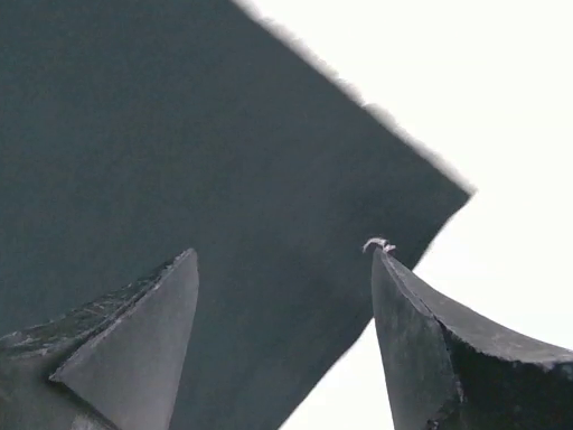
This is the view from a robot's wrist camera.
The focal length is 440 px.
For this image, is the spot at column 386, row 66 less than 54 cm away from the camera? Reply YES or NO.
YES.
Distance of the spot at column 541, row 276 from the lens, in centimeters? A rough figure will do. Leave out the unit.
29
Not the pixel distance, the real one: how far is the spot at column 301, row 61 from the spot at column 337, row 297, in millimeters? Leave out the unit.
150
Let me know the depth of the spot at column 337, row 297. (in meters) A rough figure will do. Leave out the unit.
0.29
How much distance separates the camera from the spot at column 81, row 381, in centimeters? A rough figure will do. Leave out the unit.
7
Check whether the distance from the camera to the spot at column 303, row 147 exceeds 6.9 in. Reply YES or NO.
YES.
